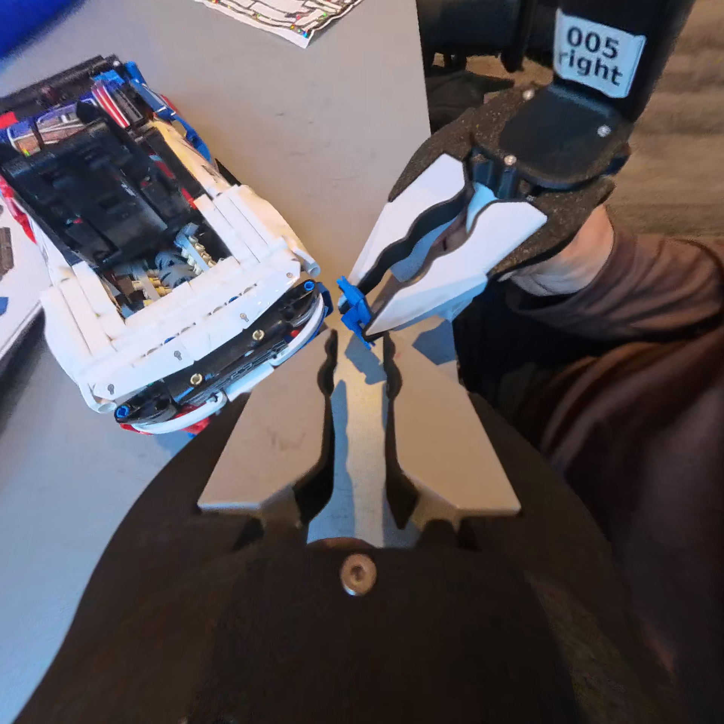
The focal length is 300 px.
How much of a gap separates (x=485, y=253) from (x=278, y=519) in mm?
140

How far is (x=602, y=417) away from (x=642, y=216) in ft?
4.37

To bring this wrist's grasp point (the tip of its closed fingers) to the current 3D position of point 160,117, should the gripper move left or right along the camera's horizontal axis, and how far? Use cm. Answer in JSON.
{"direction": "left", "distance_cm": 13.3}

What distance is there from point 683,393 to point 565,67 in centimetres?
18.2

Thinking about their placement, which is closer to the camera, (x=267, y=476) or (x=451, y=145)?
(x=267, y=476)

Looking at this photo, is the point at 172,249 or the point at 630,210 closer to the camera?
the point at 172,249

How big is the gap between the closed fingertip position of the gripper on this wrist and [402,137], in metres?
0.22

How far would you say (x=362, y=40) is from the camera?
312 millimetres

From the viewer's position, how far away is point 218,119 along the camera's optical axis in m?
0.28

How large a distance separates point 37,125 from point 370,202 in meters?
0.20

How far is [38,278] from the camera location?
0.696ft

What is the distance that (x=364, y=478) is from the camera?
0.18m

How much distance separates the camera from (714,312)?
0.711ft

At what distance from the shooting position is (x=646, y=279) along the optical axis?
21.7cm

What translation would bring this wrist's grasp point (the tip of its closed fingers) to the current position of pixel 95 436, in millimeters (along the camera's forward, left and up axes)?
(31, 161, -60)

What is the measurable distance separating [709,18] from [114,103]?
2.72 m

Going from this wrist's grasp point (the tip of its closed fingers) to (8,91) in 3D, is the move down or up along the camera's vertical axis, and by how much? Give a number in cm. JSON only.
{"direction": "up", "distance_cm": 24.2}

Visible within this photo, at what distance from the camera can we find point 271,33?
1.039 ft

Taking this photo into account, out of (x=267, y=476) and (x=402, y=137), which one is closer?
(x=267, y=476)

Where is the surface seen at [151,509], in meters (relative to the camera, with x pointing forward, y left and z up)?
(0.063, 0.044, -0.031)

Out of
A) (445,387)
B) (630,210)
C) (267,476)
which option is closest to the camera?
(267,476)

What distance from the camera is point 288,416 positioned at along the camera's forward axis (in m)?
0.09

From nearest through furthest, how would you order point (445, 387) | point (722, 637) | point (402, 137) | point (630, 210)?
point (445, 387)
point (722, 637)
point (402, 137)
point (630, 210)

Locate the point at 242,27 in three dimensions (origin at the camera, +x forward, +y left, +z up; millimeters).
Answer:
(321, 126, 353)

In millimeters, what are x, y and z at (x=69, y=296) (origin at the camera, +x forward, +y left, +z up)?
(141, 136, 31)

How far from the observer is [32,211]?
0.13 meters

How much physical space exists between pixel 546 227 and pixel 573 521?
132mm
